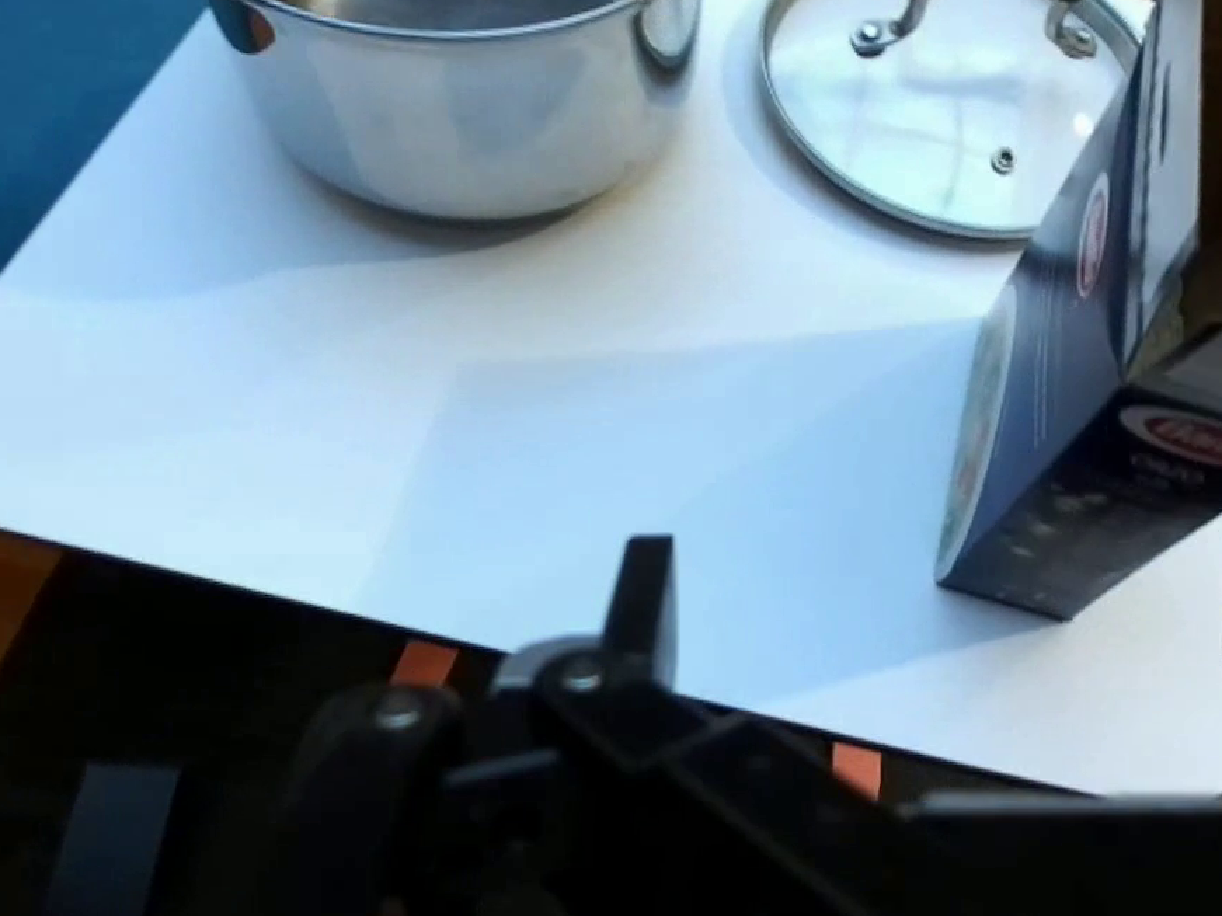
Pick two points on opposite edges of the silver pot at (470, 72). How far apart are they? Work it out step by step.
Physical size ≈ 14.0 cm
Opposite edges: (249, 84), (689, 84)
Size in pixels = 689 − 249 = 440 px
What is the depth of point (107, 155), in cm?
35.7
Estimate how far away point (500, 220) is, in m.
0.363
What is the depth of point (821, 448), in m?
0.346
